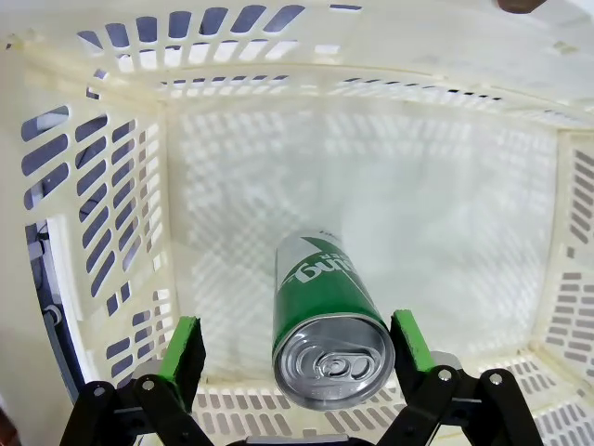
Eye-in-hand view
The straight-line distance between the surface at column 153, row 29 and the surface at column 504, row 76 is 5.9 in.
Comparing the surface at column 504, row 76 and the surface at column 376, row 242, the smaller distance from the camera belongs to the surface at column 504, row 76.
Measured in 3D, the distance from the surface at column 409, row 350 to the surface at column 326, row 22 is 4.5 in.
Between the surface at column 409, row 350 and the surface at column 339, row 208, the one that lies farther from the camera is the surface at column 339, row 208.
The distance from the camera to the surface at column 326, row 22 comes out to 3.7 in.
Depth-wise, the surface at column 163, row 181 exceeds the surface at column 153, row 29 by 5.5 in.
